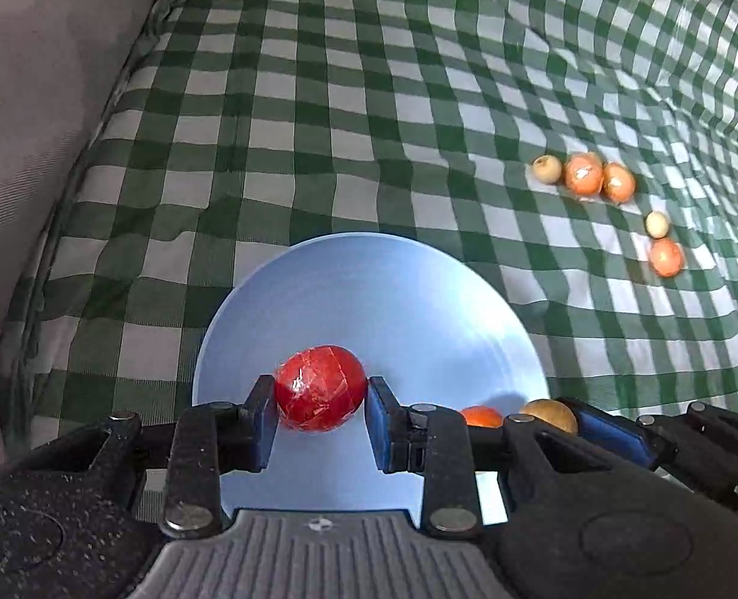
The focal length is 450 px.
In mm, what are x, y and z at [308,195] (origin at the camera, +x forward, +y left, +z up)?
(285, 39, 67)

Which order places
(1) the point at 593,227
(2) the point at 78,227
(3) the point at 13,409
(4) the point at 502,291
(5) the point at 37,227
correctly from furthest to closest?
(1) the point at 593,227
(4) the point at 502,291
(2) the point at 78,227
(5) the point at 37,227
(3) the point at 13,409

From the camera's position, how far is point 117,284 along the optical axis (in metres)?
0.219

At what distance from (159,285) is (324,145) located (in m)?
0.161

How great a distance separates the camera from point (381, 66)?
1.250 feet

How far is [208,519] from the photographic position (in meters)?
0.059

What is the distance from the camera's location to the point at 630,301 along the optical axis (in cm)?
34.5

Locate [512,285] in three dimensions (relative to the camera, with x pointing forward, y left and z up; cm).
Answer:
(30.9, -10.2, 1.0)

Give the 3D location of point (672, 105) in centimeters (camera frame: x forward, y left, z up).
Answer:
(53.6, -48.5, 29.1)

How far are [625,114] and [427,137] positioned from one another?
341 mm

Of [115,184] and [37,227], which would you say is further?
[115,184]

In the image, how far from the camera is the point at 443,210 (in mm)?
323

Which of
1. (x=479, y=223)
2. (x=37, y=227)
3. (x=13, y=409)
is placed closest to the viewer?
(x=13, y=409)

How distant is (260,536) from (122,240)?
227 millimetres

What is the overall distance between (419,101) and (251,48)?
158mm

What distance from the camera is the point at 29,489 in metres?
0.054

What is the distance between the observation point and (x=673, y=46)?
502 mm

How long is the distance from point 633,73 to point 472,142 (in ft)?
1.351

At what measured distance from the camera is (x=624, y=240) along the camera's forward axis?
14.94 inches

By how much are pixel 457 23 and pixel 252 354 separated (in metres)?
0.446

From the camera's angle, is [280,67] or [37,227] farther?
[280,67]

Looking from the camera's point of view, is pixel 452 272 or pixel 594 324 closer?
pixel 452 272

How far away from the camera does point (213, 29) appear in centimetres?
34.5
